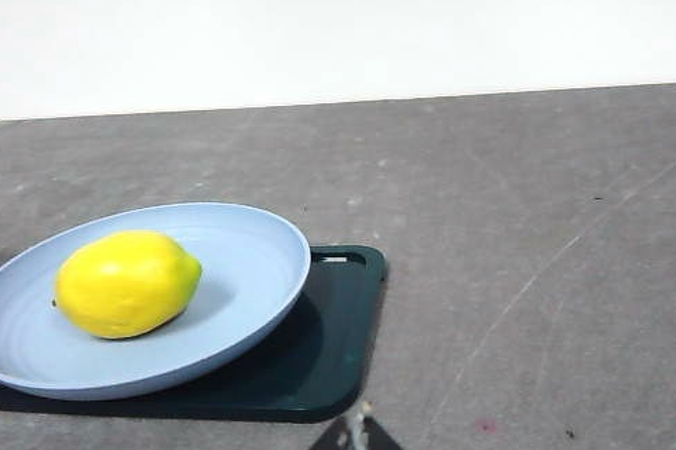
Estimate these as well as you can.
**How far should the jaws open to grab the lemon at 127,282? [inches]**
2.7 inches, roughly.

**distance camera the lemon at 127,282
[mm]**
The lemon at 127,282 sits about 327 millimetres away.

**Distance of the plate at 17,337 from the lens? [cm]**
Depth: 35.6 centimetres.

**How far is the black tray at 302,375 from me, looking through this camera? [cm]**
The depth is 32.1 centimetres.

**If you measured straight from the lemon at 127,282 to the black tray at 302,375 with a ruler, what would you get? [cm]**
That's roughly 10.4 centimetres.

